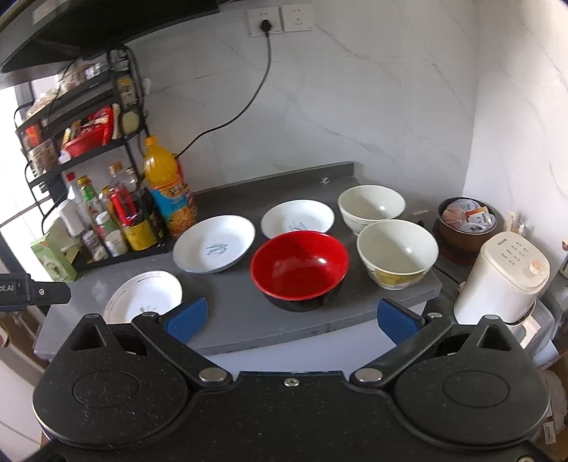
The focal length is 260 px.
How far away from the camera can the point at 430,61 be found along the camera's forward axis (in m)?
0.643

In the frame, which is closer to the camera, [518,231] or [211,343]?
[211,343]

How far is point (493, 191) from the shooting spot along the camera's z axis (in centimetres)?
79.7

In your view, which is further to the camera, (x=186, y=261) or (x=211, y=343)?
(x=186, y=261)

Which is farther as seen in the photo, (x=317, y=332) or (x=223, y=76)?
(x=223, y=76)

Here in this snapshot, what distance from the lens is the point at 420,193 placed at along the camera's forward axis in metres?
0.958

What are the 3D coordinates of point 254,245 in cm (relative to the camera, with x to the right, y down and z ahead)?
(-8.8, 2.7, 62.1)

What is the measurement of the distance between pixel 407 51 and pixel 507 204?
25.74 inches

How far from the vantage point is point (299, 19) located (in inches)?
20.89

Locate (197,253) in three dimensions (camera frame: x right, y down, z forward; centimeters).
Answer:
(-22.8, 4.9, 61.4)

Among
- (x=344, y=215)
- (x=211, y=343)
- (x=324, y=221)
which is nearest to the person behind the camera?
(x=211, y=343)

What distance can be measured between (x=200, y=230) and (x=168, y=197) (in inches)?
4.83

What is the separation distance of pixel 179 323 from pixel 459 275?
0.881m

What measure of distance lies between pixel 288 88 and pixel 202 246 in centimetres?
48.6

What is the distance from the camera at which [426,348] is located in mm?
65

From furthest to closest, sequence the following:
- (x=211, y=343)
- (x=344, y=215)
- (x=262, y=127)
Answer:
1. (x=262, y=127)
2. (x=344, y=215)
3. (x=211, y=343)

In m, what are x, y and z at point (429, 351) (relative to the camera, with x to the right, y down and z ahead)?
(0.042, 0.036, 0.066)

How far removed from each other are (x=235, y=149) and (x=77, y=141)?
45.6cm

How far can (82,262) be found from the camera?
24.99 inches

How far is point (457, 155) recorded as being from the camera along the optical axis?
87.9 centimetres

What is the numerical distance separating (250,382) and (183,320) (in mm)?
65

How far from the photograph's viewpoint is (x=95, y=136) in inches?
18.80

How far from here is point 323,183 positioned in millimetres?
817
